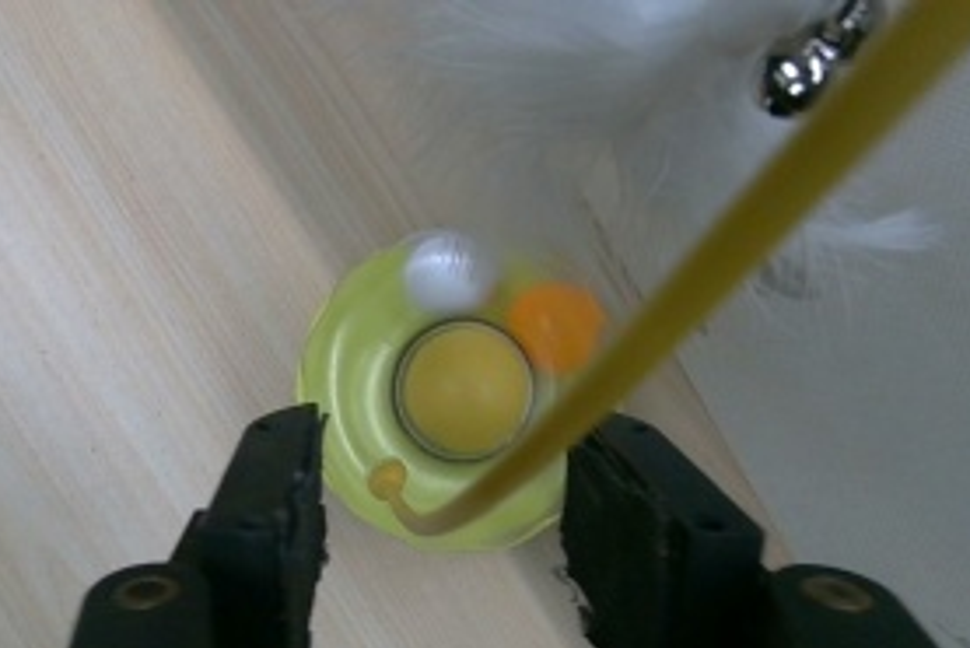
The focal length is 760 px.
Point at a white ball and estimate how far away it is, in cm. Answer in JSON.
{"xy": [446, 267], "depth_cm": 18.7}
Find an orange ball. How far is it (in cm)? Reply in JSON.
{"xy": [555, 316], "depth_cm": 19.0}
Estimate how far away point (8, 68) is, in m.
0.240
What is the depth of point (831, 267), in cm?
15.7
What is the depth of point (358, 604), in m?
0.251
